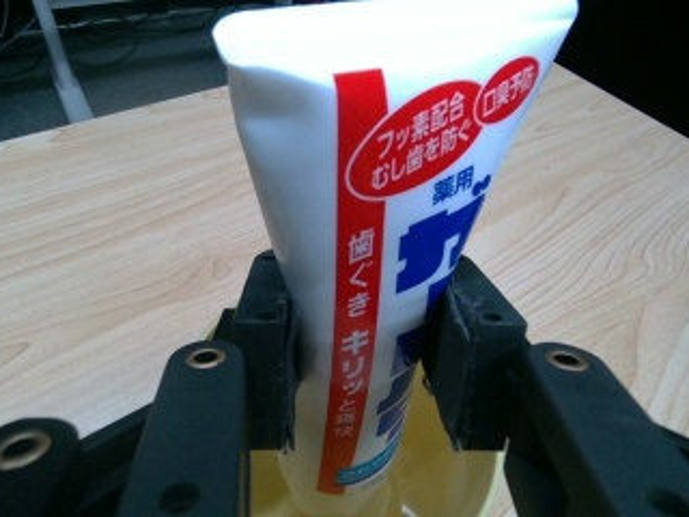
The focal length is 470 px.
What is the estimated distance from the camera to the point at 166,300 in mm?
248

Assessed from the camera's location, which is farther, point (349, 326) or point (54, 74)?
point (54, 74)

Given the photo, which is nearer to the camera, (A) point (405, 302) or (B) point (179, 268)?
(A) point (405, 302)

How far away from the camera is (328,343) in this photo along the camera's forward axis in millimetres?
84

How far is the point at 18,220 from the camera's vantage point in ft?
0.874

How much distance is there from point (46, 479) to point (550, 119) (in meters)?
0.451

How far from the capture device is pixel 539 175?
36.5cm

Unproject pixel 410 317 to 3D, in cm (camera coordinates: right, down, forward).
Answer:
(1.2, 1.1, 8.6)

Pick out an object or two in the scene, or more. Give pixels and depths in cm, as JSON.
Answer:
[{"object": "white toothpaste tube", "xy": [373, 194], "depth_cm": 6.6}]

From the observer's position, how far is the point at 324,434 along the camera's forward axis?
0.329ft

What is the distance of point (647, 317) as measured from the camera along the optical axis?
0.947 ft

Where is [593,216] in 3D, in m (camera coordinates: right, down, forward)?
(0.176, -0.030, 0.343)

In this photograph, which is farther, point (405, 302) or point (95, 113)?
point (95, 113)

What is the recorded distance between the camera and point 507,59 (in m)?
0.062

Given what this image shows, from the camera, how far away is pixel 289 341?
0.081 metres

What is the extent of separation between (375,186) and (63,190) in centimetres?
29.2

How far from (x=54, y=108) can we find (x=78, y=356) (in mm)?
1359

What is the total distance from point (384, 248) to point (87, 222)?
26.0 cm
